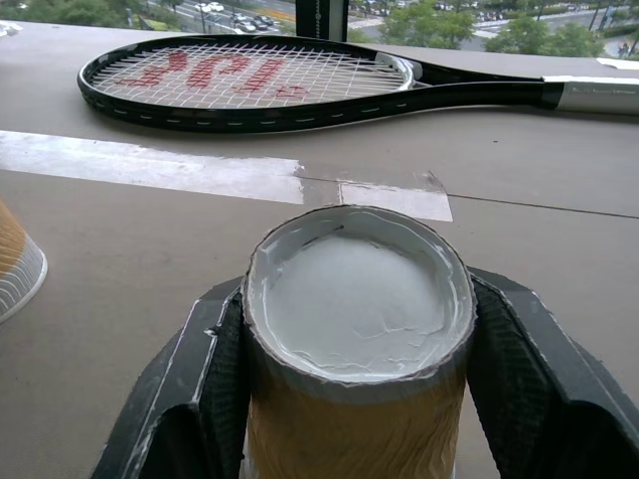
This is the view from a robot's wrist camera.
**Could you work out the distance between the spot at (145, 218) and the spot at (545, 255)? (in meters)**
It's about 0.221 meters.

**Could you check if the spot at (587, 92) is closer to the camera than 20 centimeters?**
no

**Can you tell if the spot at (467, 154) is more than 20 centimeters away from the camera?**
yes

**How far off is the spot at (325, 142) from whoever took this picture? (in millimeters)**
I'd estimate 310 millimeters.

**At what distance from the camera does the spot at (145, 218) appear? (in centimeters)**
I'd estimate 22.9 centimeters.

